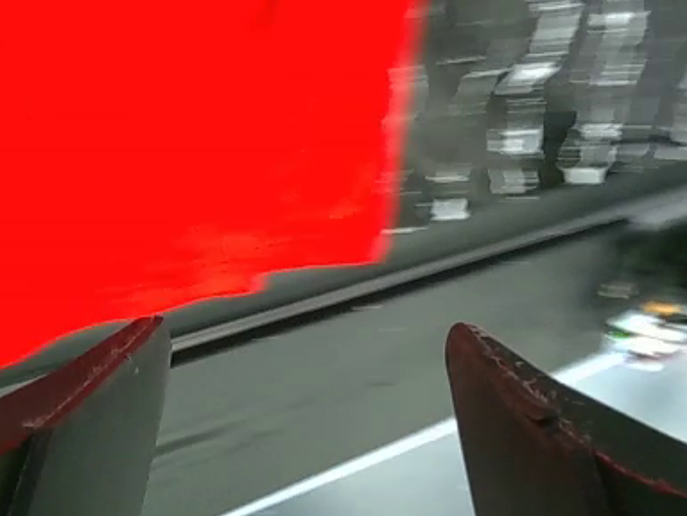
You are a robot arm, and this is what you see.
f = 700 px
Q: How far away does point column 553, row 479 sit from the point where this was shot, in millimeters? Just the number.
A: 88
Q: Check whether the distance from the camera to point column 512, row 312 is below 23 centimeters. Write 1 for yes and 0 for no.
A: 0
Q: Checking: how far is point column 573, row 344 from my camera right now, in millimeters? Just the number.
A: 522
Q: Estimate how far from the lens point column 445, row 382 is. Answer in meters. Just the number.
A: 0.463
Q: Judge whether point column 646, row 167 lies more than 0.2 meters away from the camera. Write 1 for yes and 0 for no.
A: 1
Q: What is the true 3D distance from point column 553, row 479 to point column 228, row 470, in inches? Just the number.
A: 13.1
